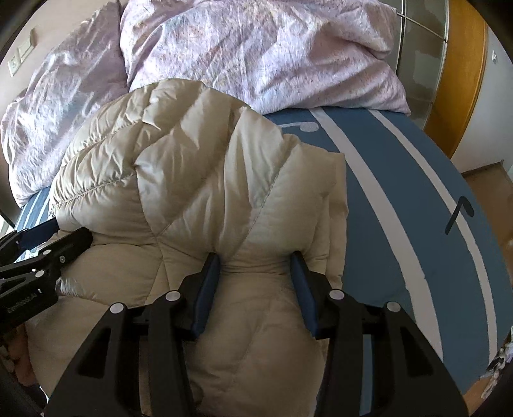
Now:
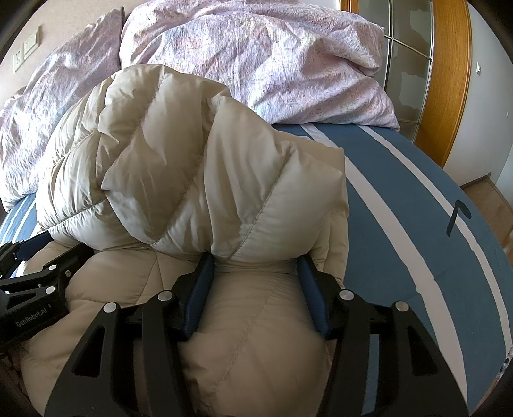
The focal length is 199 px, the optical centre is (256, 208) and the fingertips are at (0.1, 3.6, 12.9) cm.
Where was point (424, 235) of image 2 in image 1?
[422, 232]
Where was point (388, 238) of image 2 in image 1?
[385, 235]
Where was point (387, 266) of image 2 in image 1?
[381, 263]
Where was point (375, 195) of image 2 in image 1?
[378, 189]
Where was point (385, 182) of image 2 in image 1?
[390, 173]
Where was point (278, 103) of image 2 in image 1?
[285, 89]
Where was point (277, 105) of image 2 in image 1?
[285, 91]
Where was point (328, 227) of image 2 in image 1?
[327, 225]
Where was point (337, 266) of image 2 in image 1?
[336, 266]
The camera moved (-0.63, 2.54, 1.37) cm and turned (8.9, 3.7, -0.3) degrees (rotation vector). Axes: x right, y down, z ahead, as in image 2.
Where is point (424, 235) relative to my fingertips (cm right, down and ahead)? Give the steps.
In image 1: (422, 232)
Lens distortion: significant, but it mostly cancels in the depth
With the camera's turn undone = (422, 232) rotated by (-8.9, -3.7, 0.3) degrees = (406, 263)
Disparity in y = 263 − 235 = 28 px
Pixels from centre = 263 − 208 = 55 px
Depth = (focal length × move down − pixels from centre × move ahead) / disparity = (199 × 2.54 − 55 × 1.37) / 28 = (505.46 − 75.35) / 28 = 430.11 / 28 = 15.4 cm
Right of the camera ≈ 18.1 cm
Down from the camera ≈ 2.9 cm
From the fingertips = (right, down, depth) − fingertips = (18.1, 2.9, 15.4) − (0.1, 3.6, 12.9) = (18.0, -0.7, 2.5) cm
Between the fingers? no
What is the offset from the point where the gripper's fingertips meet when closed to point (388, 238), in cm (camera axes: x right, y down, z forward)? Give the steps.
In image 1: (385, 235)
Lens distortion: significant, but it mostly cancels in the depth
With the camera's turn undone = (385, 235) rotated by (-8.9, -3.7, 0.3) degrees = (371, 266)
Disparity in y = 266 − 238 = 28 px
Pixels from centre = 266 − 208 = 58 px
Depth = (focal length × move down − pixels from centre × move ahead) / disparity = (199 × 2.54 − 58 × 1.37) / 28 = (505.46 − 79.46) / 28 = 426 / 28 = 15.2 cm
Right of the camera ≈ 12.2 cm
Down from the camera ≈ 2.8 cm
From the fingertips = (right, down, depth) − fingertips = (12.2, 2.8, 15.2) − (0.1, 3.6, 12.9) = (12.1, -0.8, 2.3) cm
Between the fingers? no
